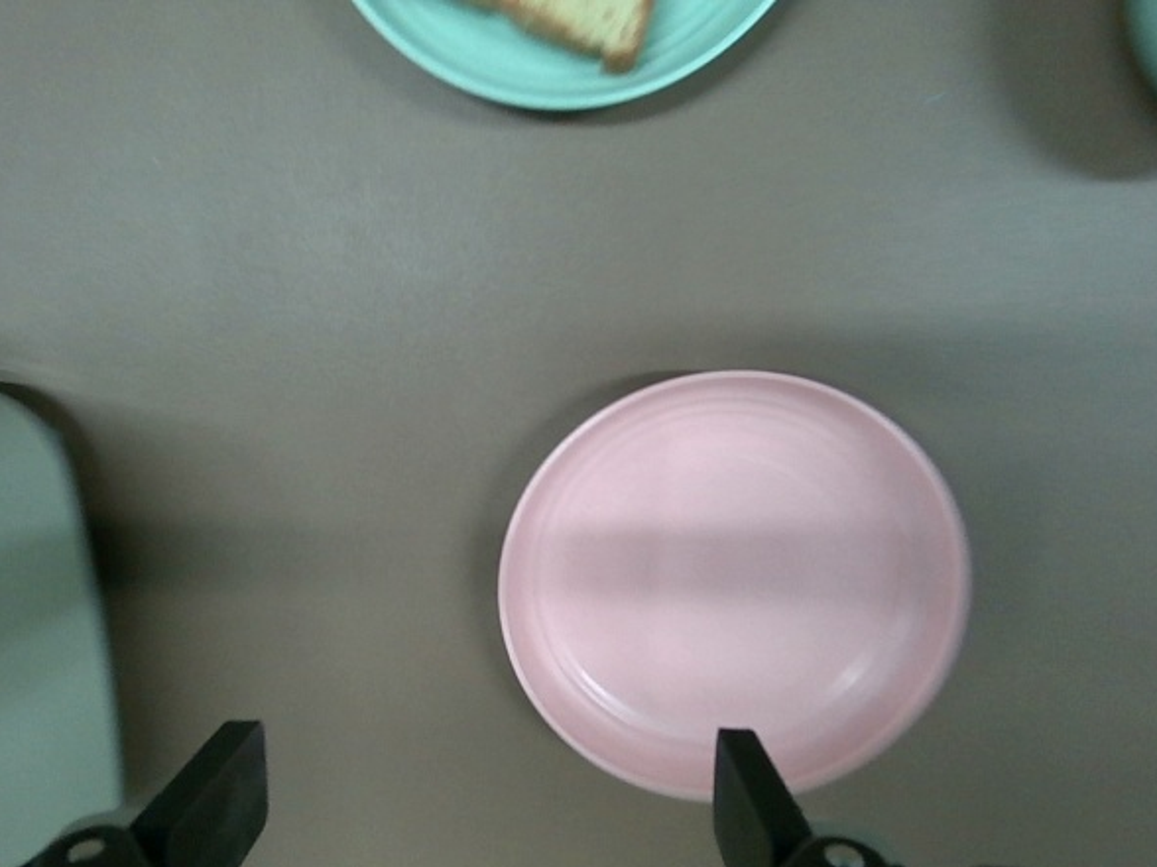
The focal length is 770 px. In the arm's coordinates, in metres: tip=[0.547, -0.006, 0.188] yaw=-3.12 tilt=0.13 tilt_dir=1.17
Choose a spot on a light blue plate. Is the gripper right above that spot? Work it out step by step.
Light blue plate: at (469, 48)
Going straight down, the gripper lands at: (538, 533)
Error right in the image ≈ -0.024 m
Error up in the image ≈ 0.200 m
Image right, in the arm's axes = (cos(yaw), sin(yaw)) = (cos(-3.12), sin(-3.12)) = (-1.000, -0.022)
Image up, in the arm's axes = (-sin(yaw), cos(yaw)) = (0.022, -1.000)
Move = error right * image right + error up * image up = -0.024 * (-1.000, -0.022) + 0.200 * (0.022, -1.000) = (0.028, -0.199) m
New position = tip + move = (0.547, -0.006) + (0.028, -0.199) = (0.575, -0.205) m
Distance to move = sqrt(0.028^2 + (-0.199)^2) = 0.201 m
Lined up (within 0.02 m)? 0.201 >= 0.02, so no
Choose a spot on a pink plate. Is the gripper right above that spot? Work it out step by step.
Pink plate: at (736, 551)
Going straight down, the gripper lands at: (538, 533)
Error right in the image ≈ 0.090 m
Error up in the image ≈ -0.010 m
Image right, in the arm's axes = (cos(yaw), sin(yaw)) = (cos(-3.12), sin(-3.12)) = (-1.000, -0.022)
Image up, in the arm's axes = (-sin(yaw), cos(yaw)) = (0.022, -1.000)
Move = error right * image right + error up * image up = 0.090 * (-1.000, -0.022) + (-0.010) * (0.022, -1.000) = (-0.090, 0.008) m
New position = tip + move = (0.547, -0.006) + (-0.090, 0.008) = (0.457, 0.002) m
Distance to move = sqrt((-0.090)^2 + 0.008^2) = 0.090 m
Lined up (within 0.02 m)? 0.090 >= 0.02, so no
